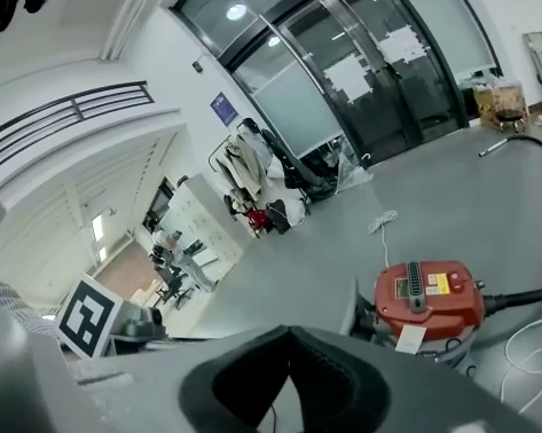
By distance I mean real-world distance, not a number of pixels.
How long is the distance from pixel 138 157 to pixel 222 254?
2638 mm

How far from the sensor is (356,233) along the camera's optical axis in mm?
1341

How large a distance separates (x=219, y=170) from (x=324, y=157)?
1822 millimetres

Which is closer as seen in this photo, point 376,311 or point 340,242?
point 376,311

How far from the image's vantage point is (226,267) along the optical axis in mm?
3744

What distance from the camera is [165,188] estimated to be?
4.374 meters

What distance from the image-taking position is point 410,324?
0.869ft

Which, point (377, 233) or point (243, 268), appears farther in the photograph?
point (243, 268)

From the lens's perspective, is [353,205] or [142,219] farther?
[142,219]

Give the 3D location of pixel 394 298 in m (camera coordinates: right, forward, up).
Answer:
(0.304, 0.331, -0.197)

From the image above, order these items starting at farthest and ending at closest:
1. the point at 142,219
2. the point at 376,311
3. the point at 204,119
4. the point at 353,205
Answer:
1. the point at 142,219
2. the point at 204,119
3. the point at 353,205
4. the point at 376,311

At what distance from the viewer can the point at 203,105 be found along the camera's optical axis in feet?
8.347

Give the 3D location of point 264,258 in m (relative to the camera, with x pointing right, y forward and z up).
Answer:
(-0.092, 2.150, -0.528)

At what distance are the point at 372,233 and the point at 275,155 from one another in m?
1.637

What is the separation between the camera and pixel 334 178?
2.536 meters

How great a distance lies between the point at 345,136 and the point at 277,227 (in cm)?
170.5

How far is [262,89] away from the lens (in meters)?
2.447

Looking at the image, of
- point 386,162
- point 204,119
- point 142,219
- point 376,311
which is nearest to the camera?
point 376,311

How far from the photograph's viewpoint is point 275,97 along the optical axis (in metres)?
2.445

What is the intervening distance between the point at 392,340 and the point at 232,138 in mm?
2675

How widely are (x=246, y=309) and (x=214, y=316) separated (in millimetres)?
576

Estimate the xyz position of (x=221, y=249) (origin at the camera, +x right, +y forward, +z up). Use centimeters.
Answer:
(-102.3, 348.3, -65.6)

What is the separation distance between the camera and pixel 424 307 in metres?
0.254
